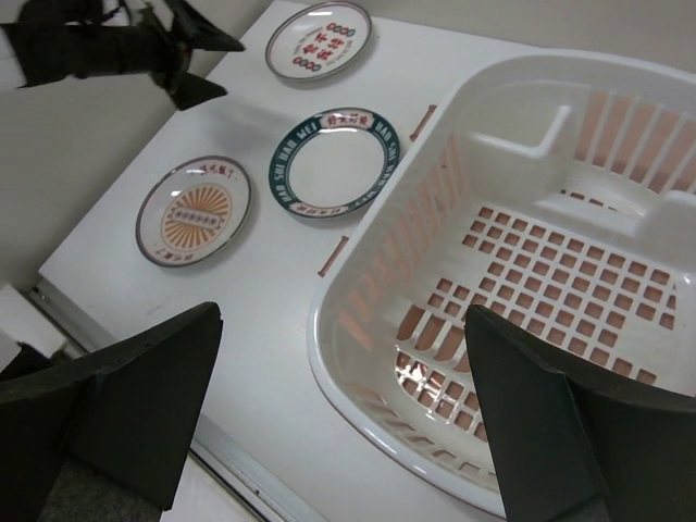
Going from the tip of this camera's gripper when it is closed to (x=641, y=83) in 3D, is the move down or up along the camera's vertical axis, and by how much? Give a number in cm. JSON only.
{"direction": "up", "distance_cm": 18.1}

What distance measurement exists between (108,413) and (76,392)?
11 millimetres

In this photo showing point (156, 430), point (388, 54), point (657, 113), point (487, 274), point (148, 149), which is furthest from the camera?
point (148, 149)

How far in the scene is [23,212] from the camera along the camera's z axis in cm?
68.3

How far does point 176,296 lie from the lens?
61.1 centimetres

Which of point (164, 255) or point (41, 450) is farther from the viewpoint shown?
point (164, 255)

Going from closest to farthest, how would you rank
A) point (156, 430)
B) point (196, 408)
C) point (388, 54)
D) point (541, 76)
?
point (156, 430)
point (196, 408)
point (541, 76)
point (388, 54)

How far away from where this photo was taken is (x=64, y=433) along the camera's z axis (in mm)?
72

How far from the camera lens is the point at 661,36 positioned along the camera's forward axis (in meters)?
0.536

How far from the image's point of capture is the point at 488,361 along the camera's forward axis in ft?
0.400

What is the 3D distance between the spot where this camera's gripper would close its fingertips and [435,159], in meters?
0.321

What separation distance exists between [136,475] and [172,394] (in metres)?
0.022

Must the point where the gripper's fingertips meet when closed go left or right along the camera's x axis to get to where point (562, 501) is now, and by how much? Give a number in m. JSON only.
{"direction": "right", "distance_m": 0.044}

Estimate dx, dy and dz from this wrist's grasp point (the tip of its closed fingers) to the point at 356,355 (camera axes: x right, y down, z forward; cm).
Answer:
(0.4, 7.7, 27.4)

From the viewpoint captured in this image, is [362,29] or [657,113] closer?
[657,113]

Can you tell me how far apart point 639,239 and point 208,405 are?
0.527 meters

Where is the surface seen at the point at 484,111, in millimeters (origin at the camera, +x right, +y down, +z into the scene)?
(137, -158, 458)

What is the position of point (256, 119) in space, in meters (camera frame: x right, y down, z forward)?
(-0.174, -0.238, 0.729)

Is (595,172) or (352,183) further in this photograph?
(352,183)

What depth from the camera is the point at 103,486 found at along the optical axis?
8.3 centimetres

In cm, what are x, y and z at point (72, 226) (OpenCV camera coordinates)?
(-49.7, -5.4, 73.6)

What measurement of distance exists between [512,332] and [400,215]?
0.316 meters

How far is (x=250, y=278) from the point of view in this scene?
0.590 metres

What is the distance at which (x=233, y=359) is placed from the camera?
54.3 centimetres

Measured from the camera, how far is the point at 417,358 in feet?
1.543

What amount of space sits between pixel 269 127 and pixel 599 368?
699 mm

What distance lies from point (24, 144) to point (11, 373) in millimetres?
381
